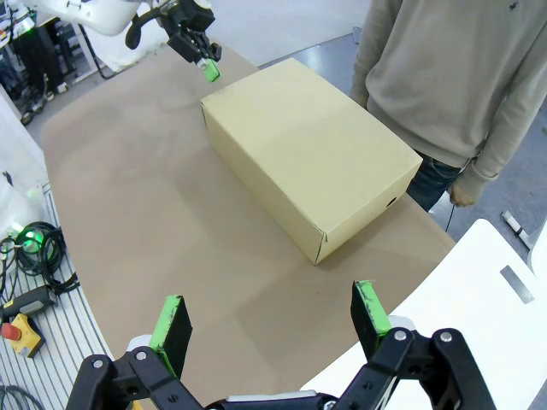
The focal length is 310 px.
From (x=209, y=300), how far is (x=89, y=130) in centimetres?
55.1

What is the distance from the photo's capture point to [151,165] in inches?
23.92

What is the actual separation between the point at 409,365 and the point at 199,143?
0.61m

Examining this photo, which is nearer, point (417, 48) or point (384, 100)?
point (417, 48)

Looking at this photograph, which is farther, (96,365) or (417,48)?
(417,48)

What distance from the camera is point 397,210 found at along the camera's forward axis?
54.0 centimetres

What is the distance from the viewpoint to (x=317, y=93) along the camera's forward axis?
0.53 metres

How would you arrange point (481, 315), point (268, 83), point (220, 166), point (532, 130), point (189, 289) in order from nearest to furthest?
point (481, 315) < point (189, 289) < point (268, 83) < point (220, 166) < point (532, 130)

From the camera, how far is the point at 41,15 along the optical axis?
1671 mm

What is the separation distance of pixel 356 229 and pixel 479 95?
1.205 ft

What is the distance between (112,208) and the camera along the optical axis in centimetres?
56.0

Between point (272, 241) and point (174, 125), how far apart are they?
1.183 ft

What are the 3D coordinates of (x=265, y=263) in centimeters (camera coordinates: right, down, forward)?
(-1.4, 8.4, 49.9)

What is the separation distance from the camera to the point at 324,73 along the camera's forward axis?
214.6 cm

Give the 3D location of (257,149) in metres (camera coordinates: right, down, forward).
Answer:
(-0.025, -0.096, 0.465)

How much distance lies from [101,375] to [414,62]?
681 millimetres

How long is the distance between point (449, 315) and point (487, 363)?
0.348ft

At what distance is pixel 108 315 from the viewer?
1.498 ft

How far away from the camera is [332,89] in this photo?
53.0 centimetres

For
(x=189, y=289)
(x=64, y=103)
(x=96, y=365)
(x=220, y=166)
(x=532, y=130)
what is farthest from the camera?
(x=64, y=103)

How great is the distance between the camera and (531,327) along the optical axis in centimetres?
33.4

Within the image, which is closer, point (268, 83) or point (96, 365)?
point (96, 365)

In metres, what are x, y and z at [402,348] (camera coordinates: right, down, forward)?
(0.040, 0.043, 0.086)
